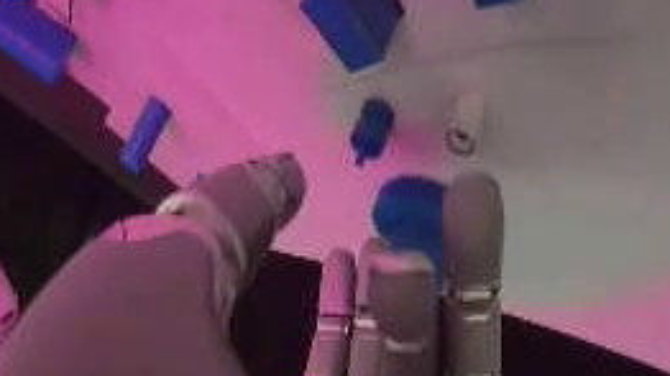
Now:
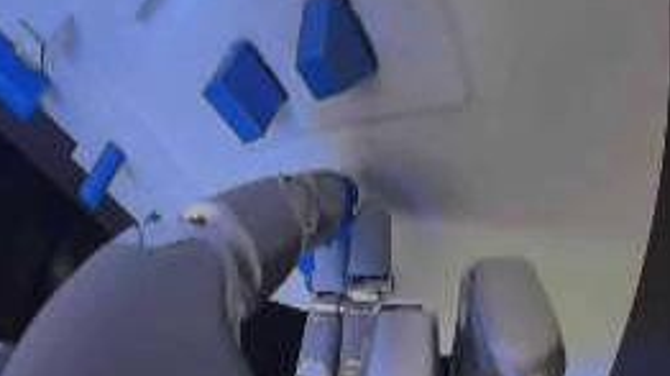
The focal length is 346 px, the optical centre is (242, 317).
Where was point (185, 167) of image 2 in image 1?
[244, 118]
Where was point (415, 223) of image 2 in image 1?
[535, 176]
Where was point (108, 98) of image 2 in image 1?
[150, 45]
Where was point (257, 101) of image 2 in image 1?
[373, 14]
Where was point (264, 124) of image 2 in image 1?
[383, 44]
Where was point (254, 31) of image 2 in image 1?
out of view
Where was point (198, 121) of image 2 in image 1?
[267, 57]
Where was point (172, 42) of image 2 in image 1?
out of view
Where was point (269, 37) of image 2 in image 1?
out of view
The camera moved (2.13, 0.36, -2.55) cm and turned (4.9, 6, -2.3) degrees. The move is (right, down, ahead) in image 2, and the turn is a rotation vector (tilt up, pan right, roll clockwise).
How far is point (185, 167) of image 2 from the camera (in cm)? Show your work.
In image 1: (244, 118)
Lens distortion: too large to triangulate
Depth by eye: about 21.0 cm
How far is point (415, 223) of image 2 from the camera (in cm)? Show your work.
In image 1: (535, 176)
Lens distortion: too large to triangulate
Depth by eye: about 12.6 cm
